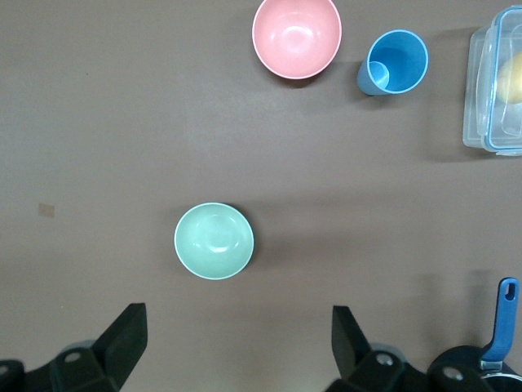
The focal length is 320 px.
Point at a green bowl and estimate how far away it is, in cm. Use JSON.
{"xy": [213, 242], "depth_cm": 57.7}
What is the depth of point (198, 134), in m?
0.55
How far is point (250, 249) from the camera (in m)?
0.54
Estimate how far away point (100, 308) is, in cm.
61.3
